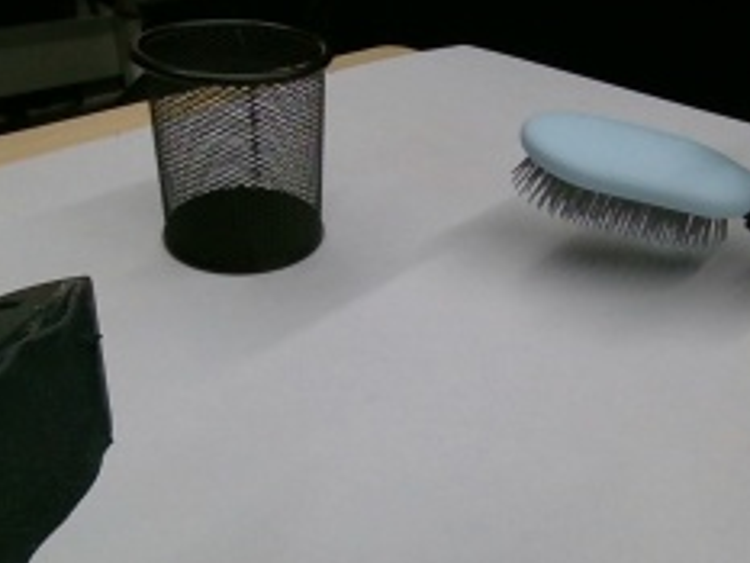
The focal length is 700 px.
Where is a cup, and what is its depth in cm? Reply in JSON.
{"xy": [239, 172], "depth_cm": 31.1}
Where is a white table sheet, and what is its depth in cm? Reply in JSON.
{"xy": [449, 487], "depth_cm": 24.0}
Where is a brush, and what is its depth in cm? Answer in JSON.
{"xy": [622, 178], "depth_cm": 32.6}
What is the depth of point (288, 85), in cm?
29.6
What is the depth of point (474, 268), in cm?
36.1
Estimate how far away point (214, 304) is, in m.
0.320
